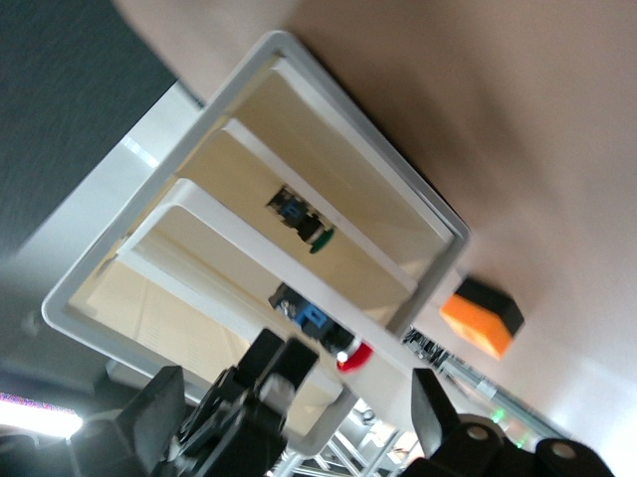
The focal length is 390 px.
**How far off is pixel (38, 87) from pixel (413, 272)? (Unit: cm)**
264.0 centimetres

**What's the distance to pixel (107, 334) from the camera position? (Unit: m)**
0.302 metres

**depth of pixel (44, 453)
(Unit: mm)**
102 millimetres

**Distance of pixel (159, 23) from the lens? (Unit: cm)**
53.1 centimetres

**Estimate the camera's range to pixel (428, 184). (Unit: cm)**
38.9 centimetres

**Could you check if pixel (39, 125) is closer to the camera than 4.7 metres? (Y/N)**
Y

